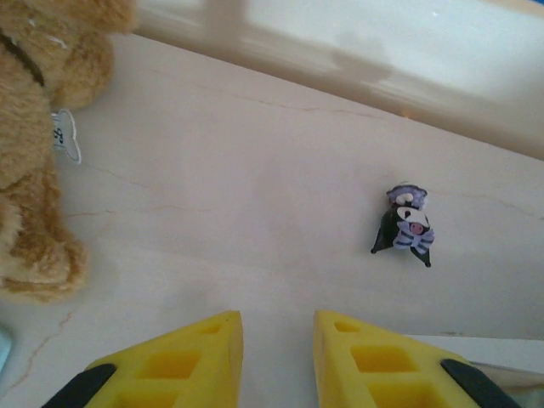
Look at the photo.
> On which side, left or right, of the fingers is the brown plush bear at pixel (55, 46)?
left
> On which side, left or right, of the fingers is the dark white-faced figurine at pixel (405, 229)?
right
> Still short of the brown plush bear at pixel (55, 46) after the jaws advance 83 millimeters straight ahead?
yes
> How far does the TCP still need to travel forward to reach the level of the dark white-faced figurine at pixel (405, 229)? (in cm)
~14.9 centimeters
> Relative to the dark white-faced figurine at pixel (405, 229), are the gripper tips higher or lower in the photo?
lower
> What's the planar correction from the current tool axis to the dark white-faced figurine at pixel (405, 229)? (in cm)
right by 9.7 centimeters, down by 5.4 centimeters
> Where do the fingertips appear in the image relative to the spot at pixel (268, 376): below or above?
above
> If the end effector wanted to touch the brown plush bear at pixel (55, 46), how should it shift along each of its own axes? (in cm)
left by 12.5 centimeters, up by 7.1 centimeters, forward by 13.6 centimeters
